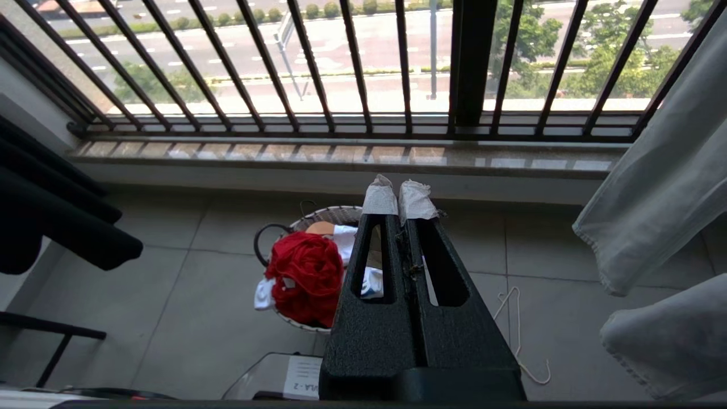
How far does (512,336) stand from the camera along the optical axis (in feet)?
3.560

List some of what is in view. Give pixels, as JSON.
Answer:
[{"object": "thin white wire hanger", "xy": [519, 335]}]

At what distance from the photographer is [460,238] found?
127.4 cm

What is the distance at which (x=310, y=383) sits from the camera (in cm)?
88.6
